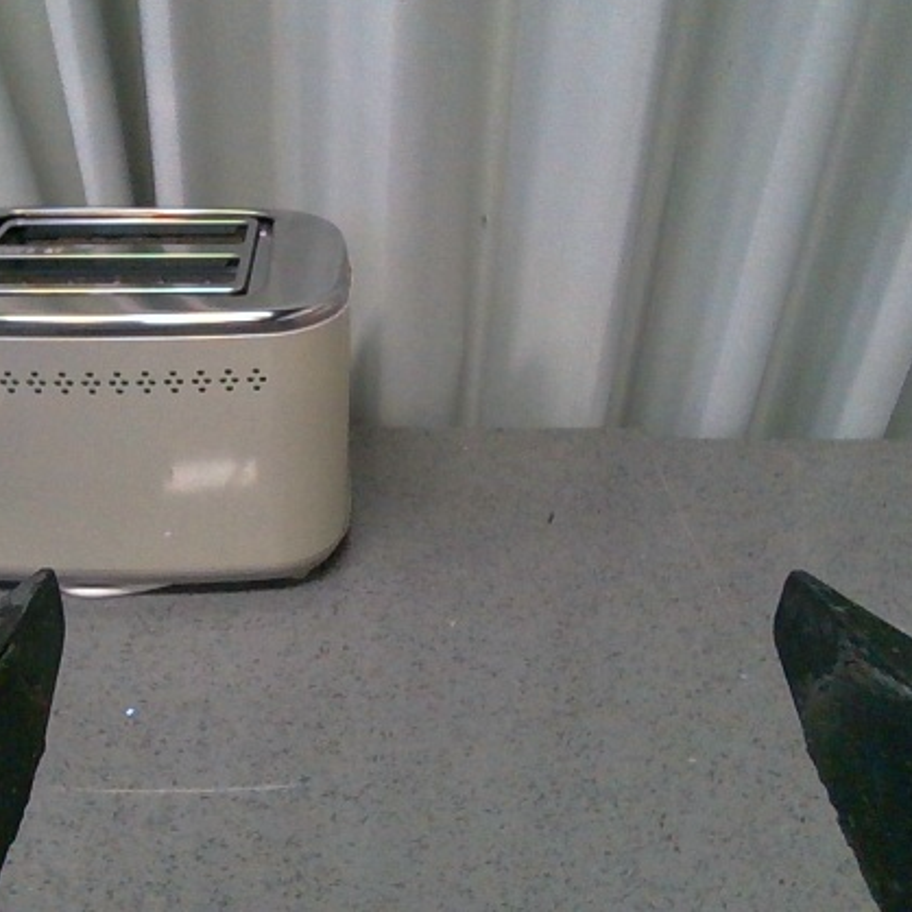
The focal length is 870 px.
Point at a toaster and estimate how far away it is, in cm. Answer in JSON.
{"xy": [114, 387], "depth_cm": 42.1}
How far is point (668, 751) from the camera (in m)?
0.41
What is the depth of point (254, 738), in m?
0.41
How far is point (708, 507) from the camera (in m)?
0.57
